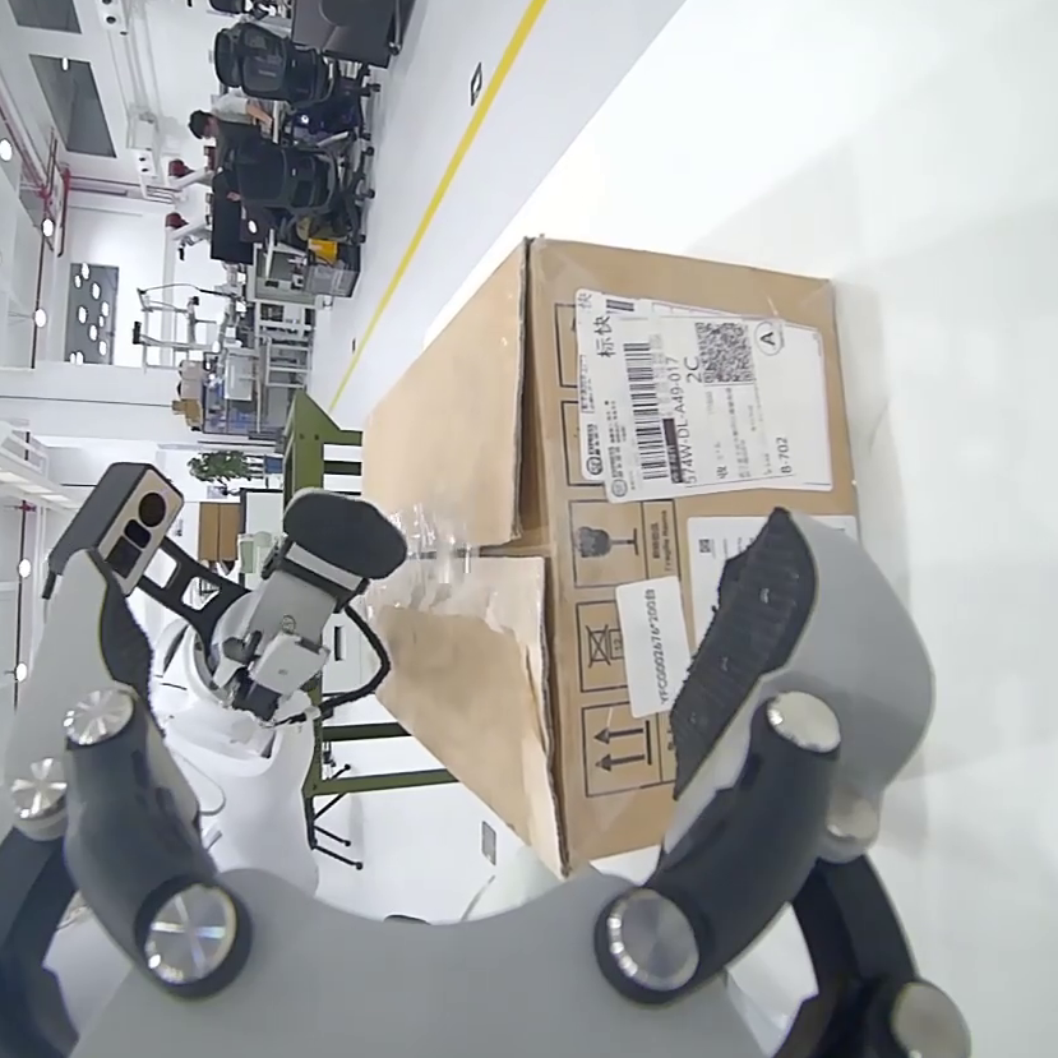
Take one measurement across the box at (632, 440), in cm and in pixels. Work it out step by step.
Actual span ≈ 29.1 cm
Edge pixels: (435, 755), (741, 268)
Apparent span = √((741 − 435)² + (755 − 268)²) = 575 px
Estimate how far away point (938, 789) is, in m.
0.236
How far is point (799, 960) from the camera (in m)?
0.302
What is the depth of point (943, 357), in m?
0.231
